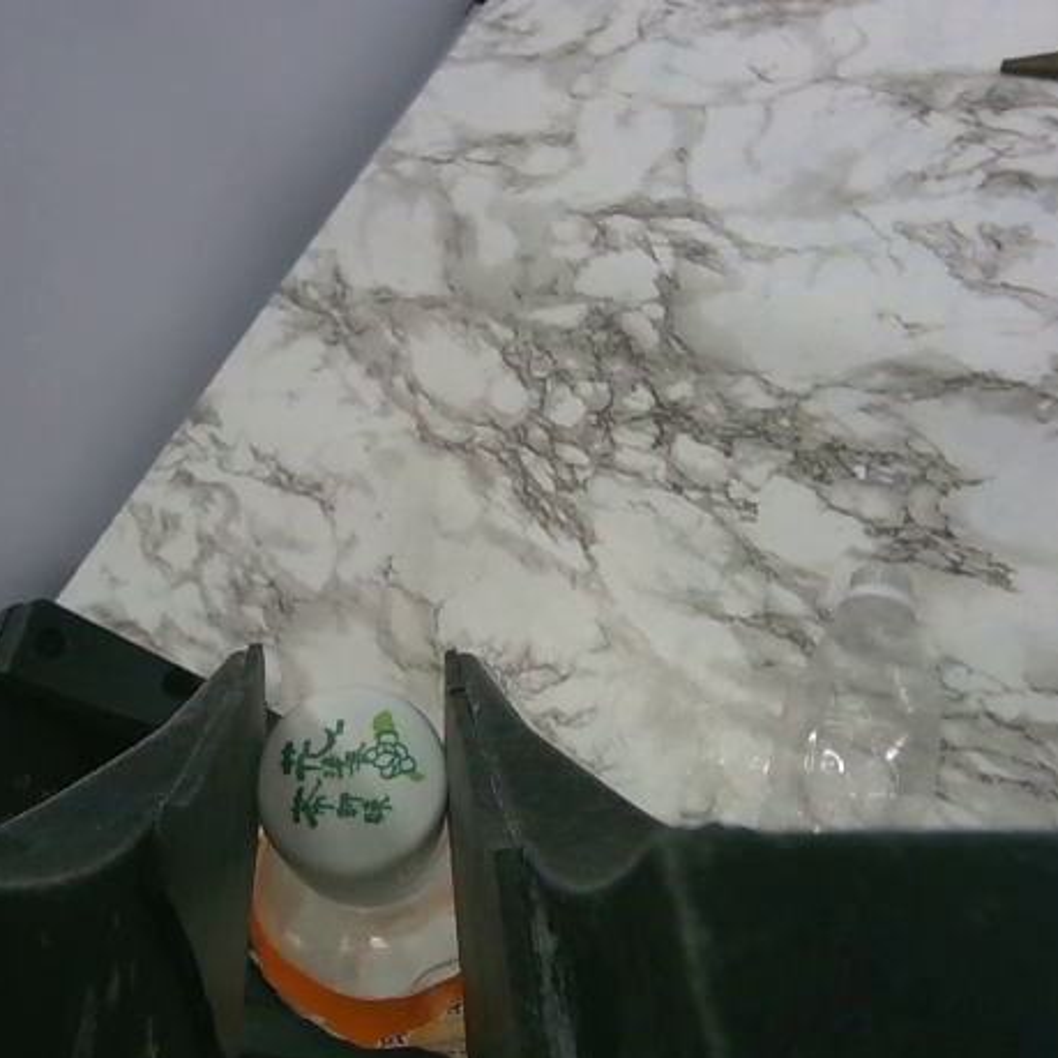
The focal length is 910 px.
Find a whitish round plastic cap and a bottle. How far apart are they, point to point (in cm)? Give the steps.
Whitish round plastic cap: pixel (353, 782), depth: about 12.6 cm
Bottle: pixel (856, 759), depth: about 42.3 cm
Difference in the image plane: about 23.1 cm
Depth difference = 42.3 - 12.6 = 29.7 cm
Straight-line distance = sqrt(difference in the image plane^2 + depth difference^2) = sqrt(23.1^2 + 29.7^2) = 37.6 cm
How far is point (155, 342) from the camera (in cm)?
72.6
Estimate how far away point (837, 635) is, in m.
0.45
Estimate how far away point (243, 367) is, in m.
0.72
